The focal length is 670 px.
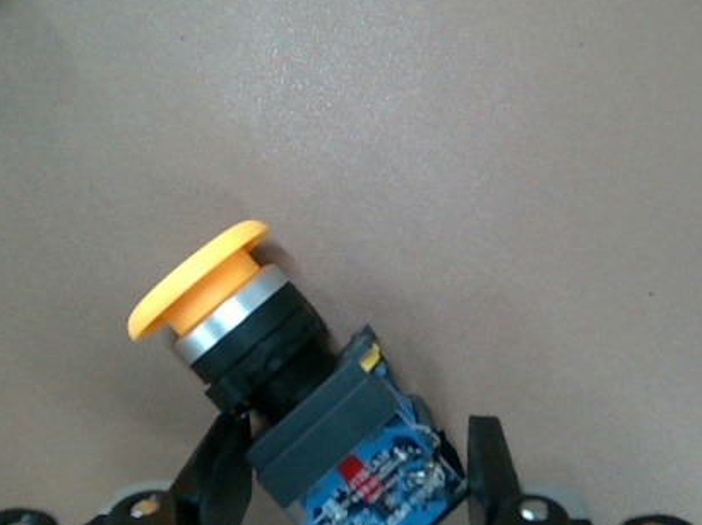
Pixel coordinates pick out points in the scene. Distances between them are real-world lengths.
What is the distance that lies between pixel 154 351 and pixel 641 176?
135mm

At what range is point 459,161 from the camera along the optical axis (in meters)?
0.171

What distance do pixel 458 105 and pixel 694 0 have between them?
70mm

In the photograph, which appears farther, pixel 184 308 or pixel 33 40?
pixel 33 40

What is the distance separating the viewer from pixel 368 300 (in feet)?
0.569

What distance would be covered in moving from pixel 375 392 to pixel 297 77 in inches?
3.32

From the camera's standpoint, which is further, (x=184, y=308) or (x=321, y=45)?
(x=321, y=45)

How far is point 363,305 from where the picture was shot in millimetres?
174

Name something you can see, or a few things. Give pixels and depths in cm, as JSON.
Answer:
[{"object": "yellow-capped button", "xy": [293, 404], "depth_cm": 14.7}]

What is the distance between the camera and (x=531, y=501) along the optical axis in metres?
0.117

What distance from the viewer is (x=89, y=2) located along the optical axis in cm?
17.6

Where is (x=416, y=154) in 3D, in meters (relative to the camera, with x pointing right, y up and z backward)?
(0.017, 0.028, -0.172)

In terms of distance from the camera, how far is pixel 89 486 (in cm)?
17.9

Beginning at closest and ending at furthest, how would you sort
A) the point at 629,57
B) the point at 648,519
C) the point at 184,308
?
the point at 648,519, the point at 184,308, the point at 629,57

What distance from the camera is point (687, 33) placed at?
16.6 centimetres

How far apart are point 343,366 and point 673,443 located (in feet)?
0.303

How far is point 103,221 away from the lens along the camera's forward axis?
0.582 feet

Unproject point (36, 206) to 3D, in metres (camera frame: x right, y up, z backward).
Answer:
(-0.082, 0.015, -0.179)
